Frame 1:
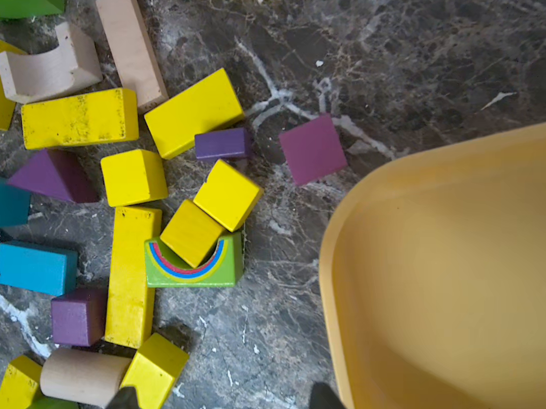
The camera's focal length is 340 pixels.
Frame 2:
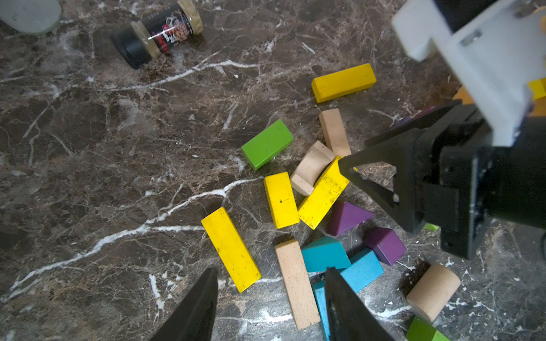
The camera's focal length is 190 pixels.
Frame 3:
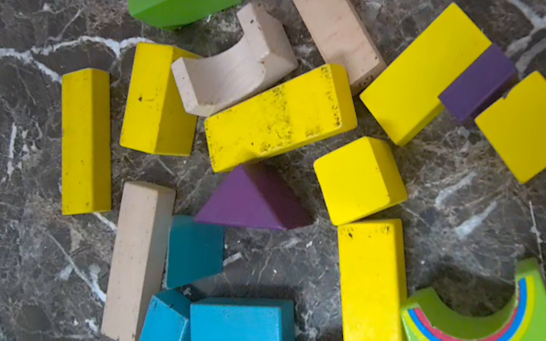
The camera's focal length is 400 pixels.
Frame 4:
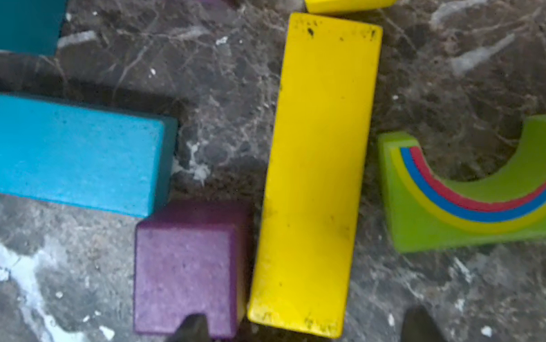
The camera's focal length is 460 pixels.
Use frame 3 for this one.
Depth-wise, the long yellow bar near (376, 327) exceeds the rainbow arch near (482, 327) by 2.8 centimetres.
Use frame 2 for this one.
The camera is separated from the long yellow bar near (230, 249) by 22.3 centimetres.
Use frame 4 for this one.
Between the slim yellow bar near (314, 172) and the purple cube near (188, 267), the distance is 4.4 centimetres.
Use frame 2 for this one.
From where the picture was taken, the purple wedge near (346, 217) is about 22.8 centimetres away.
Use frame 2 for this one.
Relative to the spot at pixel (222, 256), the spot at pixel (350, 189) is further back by 4.5 centimetres.
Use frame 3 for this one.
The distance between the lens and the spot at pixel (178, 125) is 25.5 centimetres.
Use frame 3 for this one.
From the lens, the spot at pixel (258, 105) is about 21.5 centimetres away.
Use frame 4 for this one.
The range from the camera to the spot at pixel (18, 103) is 15.4 centimetres.
